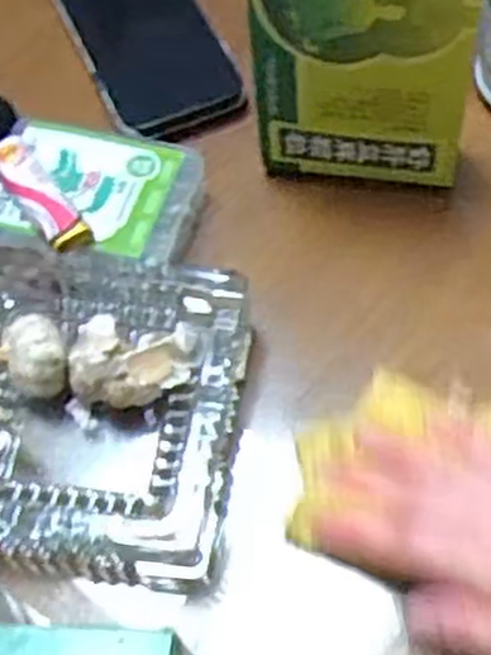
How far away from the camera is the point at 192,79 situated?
0.600 meters

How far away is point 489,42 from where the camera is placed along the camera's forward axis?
21.48 inches

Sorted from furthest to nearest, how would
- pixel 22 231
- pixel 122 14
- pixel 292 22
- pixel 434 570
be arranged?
1. pixel 122 14
2. pixel 22 231
3. pixel 292 22
4. pixel 434 570

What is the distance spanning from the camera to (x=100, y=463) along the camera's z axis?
49.0 cm

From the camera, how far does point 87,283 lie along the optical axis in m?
0.502

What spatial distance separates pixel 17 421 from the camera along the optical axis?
493mm

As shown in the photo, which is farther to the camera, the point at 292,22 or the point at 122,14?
the point at 122,14

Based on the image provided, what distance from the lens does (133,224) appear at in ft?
1.667

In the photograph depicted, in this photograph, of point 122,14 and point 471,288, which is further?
point 122,14

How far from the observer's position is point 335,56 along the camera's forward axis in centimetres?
47.7

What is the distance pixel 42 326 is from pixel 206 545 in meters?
0.133

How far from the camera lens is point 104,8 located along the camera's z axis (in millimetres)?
631

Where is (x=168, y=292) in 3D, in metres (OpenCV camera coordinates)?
(-0.039, -0.018, 0.494)

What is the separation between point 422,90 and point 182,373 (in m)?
0.188

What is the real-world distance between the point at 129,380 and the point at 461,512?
169 mm

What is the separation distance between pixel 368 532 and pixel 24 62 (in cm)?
41.1

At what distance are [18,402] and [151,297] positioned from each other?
86 mm

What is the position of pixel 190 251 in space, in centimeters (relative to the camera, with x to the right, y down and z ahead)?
(-3.0, -4.2, 52.9)

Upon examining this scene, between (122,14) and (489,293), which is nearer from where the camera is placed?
(489,293)

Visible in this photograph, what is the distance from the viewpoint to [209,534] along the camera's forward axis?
46.2 centimetres

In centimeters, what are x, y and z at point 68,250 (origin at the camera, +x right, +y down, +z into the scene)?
(-9.1, -4.0, 50.2)

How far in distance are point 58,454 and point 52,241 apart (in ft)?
0.358

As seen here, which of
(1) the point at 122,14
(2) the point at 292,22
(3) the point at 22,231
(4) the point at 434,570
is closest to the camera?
(4) the point at 434,570
